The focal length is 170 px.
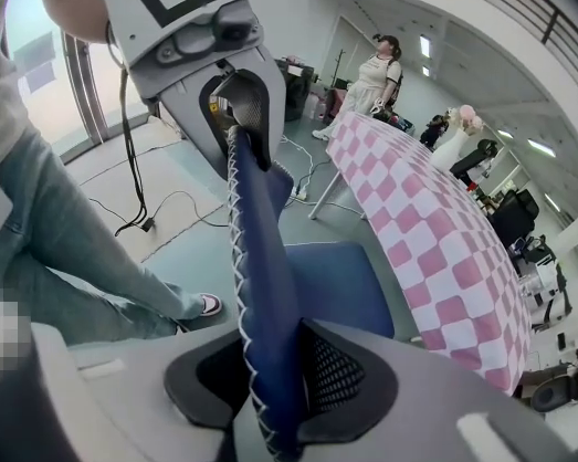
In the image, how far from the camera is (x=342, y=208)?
1.38 metres

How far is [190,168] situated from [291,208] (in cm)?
90.3

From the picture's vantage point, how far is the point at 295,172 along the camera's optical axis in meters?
1.53

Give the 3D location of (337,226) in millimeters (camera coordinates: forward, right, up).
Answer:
(1234, 369, 40)

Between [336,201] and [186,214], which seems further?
[336,201]

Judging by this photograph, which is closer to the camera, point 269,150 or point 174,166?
point 269,150

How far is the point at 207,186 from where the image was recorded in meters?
1.16

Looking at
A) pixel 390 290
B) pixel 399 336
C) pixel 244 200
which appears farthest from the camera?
pixel 390 290

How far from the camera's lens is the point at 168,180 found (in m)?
1.09

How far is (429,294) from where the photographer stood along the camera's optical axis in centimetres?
35.3

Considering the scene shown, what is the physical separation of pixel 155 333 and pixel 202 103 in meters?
0.81

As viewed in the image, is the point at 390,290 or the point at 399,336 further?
the point at 390,290

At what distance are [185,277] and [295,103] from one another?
2.77 meters

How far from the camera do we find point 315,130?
2201mm

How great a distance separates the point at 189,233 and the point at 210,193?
0.36 meters

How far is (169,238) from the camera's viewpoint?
852 mm

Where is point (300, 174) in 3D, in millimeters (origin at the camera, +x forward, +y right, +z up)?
(1532, 104, 540)

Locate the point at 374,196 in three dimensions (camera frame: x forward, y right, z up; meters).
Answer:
(0.573, 0.314, 0.131)

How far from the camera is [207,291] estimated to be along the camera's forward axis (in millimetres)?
755

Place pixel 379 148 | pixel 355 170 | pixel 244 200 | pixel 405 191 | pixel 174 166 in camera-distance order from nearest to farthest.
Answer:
pixel 244 200, pixel 405 191, pixel 379 148, pixel 355 170, pixel 174 166

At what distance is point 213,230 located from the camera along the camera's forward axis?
967 millimetres

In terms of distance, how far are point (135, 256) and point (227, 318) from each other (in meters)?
0.63

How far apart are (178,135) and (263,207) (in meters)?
2.05
